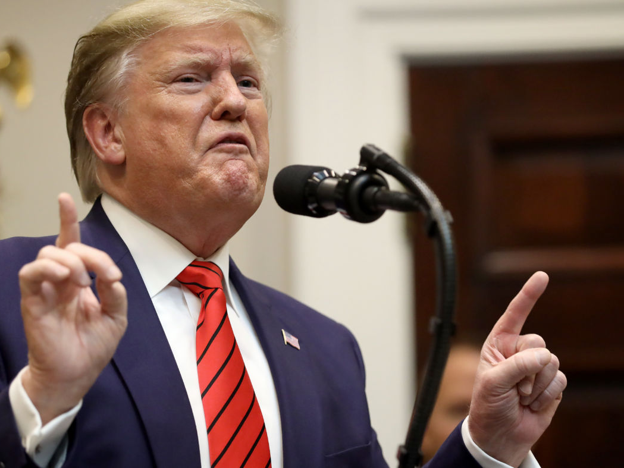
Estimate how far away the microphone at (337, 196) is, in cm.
272.9
